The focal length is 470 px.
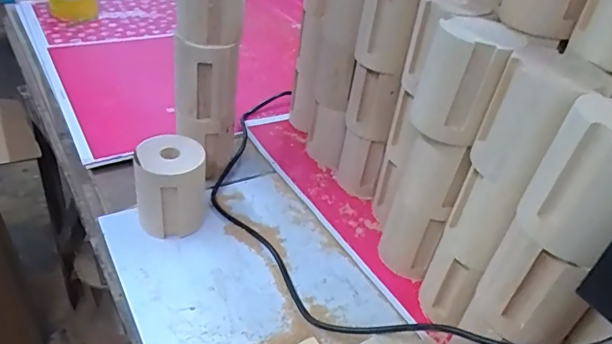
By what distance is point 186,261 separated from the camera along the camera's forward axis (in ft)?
1.793

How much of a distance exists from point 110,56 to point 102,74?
4.8 cm

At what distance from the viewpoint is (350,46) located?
0.607 metres

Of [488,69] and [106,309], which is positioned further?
[106,309]

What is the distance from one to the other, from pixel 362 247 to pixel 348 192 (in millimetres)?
114

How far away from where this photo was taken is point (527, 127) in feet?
1.209

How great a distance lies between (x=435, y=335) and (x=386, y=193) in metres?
0.190

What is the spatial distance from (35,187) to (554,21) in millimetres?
1648

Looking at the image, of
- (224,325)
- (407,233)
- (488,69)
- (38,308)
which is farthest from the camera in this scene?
(38,308)

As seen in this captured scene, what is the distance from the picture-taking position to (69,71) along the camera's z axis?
3.331ft

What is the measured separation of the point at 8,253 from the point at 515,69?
95.9cm

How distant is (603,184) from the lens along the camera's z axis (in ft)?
1.006

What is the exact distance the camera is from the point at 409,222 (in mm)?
545

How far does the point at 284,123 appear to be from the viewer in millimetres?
818

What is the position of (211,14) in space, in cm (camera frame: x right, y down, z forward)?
(-10.8, -18.0, 53.8)

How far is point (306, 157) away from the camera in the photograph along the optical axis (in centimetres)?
75.7

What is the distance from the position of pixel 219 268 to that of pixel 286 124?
0.344 metres

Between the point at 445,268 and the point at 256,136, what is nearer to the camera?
the point at 445,268

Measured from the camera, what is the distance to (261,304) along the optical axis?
508 millimetres

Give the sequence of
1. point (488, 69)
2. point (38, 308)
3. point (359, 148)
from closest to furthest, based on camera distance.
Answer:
point (488, 69) → point (359, 148) → point (38, 308)

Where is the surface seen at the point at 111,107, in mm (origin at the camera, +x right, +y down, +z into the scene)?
(-463, -154, 1119)

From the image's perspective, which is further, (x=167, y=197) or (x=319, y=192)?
(x=319, y=192)

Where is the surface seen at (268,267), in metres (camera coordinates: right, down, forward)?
(-0.044, 0.113, 0.555)
